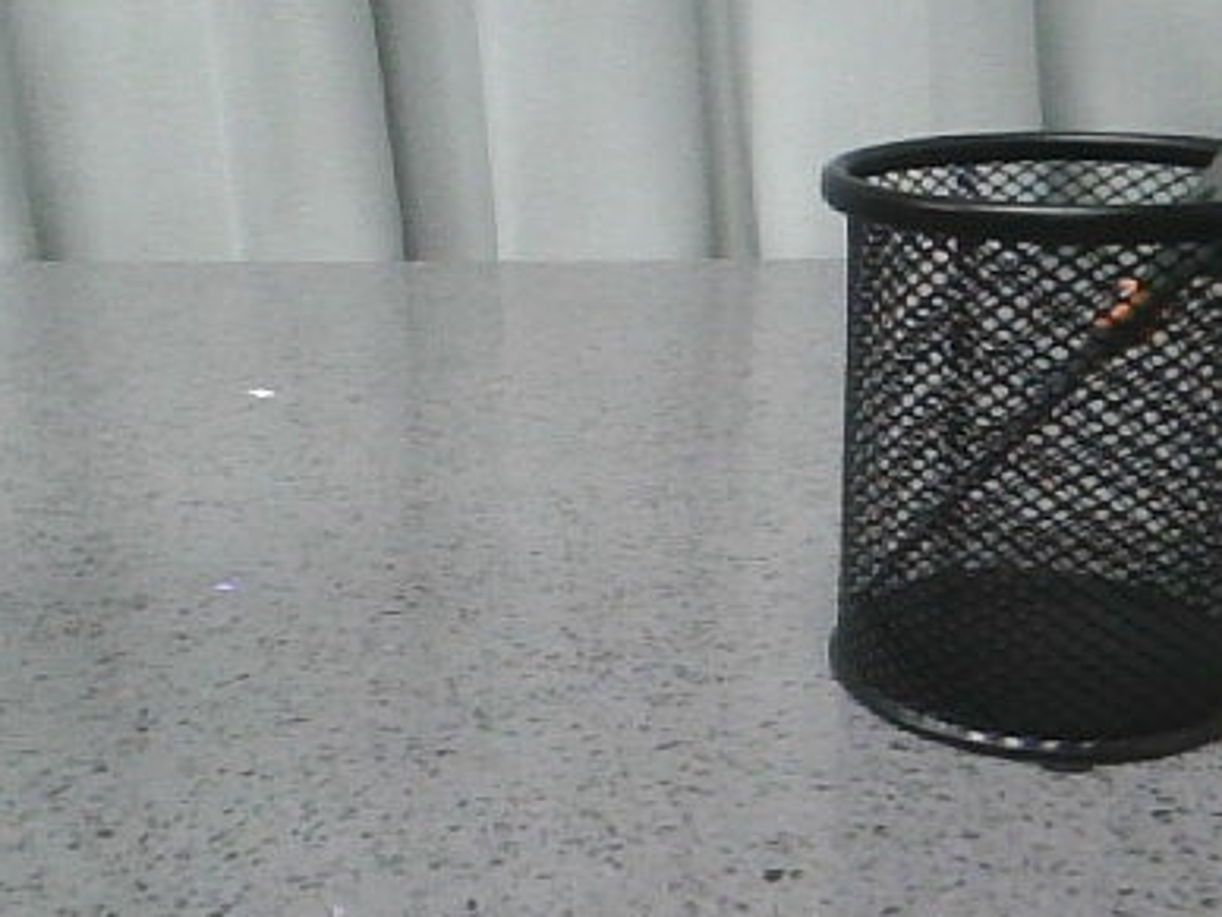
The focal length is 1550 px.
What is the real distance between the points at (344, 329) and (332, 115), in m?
0.09
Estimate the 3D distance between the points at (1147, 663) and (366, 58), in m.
0.51
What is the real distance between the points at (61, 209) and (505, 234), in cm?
20.7
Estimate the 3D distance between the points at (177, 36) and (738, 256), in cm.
26.6
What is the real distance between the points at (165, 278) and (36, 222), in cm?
5.9
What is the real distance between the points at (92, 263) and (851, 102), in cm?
35.2
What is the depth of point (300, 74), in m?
0.64
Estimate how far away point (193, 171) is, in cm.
69.9
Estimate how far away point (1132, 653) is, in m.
0.26
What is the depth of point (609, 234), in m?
0.67
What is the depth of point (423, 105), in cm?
69.6
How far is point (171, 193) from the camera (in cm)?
70.0
